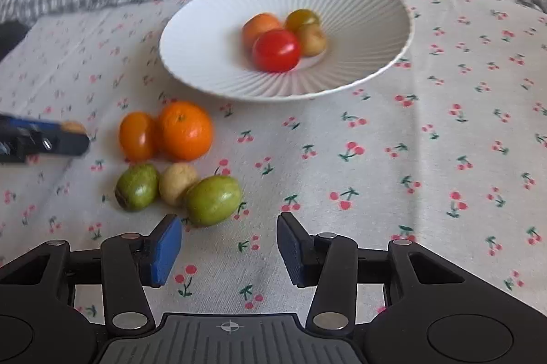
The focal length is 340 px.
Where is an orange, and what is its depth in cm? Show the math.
Location: (185, 126)
Edge pixels: (179, 102), (193, 159)
Apparent span = √((193 - 179)² + (159 - 102)²) = 59 px
True span ≈ 4.0 cm
Depth = focal length · true span / apparent span = 340 · 4.0 / 59 = 23.1 cm
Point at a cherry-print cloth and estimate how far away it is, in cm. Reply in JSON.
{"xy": [466, 151], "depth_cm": 19.2}
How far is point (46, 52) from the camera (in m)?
0.444
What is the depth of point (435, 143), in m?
0.203
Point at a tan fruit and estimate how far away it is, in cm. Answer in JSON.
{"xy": [313, 41], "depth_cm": 27.3}
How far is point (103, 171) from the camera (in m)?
0.252
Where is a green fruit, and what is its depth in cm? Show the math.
Location: (213, 199)
Edge pixels: (187, 208), (240, 191)
Apparent span = √((240 - 187)² + (208 - 191)²) = 56 px
True span ≈ 3.3 cm
Depth = focal length · true span / apparent span = 340 · 3.3 / 56 = 20.0 cm
